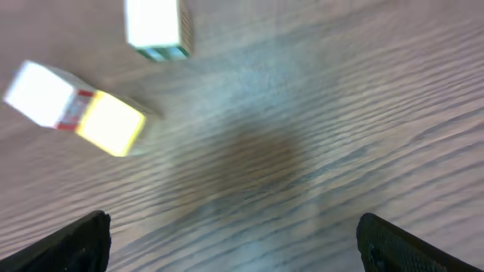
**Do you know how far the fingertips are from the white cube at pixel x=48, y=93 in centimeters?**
Around 14.1cm.

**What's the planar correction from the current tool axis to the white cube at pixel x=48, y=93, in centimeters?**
Left 11.6cm, up 3.3cm.

